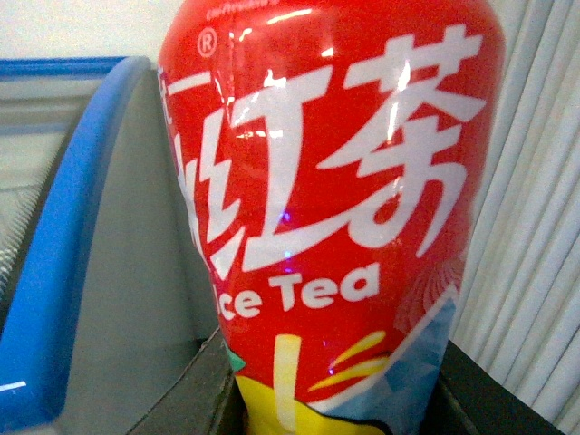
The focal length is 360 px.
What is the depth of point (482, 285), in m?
0.552
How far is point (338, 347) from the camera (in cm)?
6.0
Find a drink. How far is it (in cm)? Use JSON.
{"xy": [329, 122], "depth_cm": 5.6}
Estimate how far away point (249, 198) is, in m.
0.061
